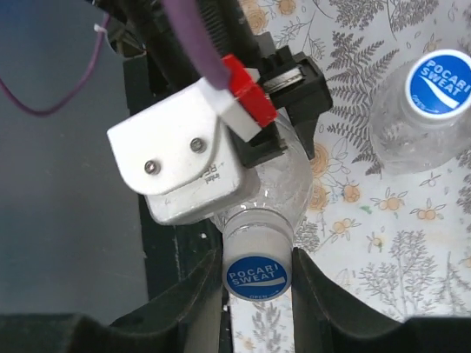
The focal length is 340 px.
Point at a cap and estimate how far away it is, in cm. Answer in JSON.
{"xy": [441, 86], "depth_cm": 14.2}
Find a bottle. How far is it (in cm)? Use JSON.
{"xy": [422, 123], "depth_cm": 15.7}
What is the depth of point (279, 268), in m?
0.127
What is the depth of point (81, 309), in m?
0.519
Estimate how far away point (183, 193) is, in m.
0.129
